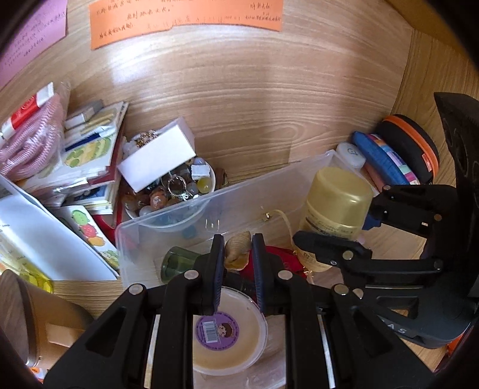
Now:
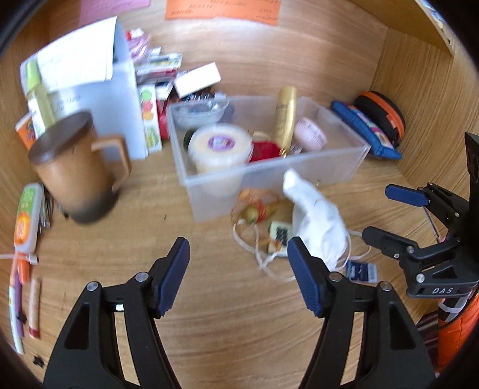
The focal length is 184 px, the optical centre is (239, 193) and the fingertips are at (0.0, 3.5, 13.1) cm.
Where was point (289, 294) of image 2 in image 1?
out of view
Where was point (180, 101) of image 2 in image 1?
[138, 202]
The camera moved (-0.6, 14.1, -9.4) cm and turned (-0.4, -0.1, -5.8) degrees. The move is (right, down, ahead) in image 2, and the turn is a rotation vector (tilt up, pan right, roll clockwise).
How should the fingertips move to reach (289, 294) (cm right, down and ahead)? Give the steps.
In image 1: out of view, so can't triangulate
Depth by eye: about 15.5 cm
Right of the camera: about 4.9 cm
Down from the camera: about 9.8 cm
Offset = (right, down, depth) - fingertips = (4.9, 9.8, 15.5) - (0.0, 3.5, 13.1) = (4.9, 6.3, 2.4) cm
Would closing now pinch that exact spot? no
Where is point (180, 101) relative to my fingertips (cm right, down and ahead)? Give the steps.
In image 1: (138, 202)
Lens distortion: too large to triangulate
Depth by eye: about 26.4 cm
Right of the camera: about -9.7 cm
Down from the camera: about -15.1 cm
Offset = (right, down, depth) - fingertips = (-9.7, -15.1, 26.4) - (0.0, 3.5, 13.1) = (-9.7, -18.6, 13.3) cm
Would closing now pinch that exact spot? no
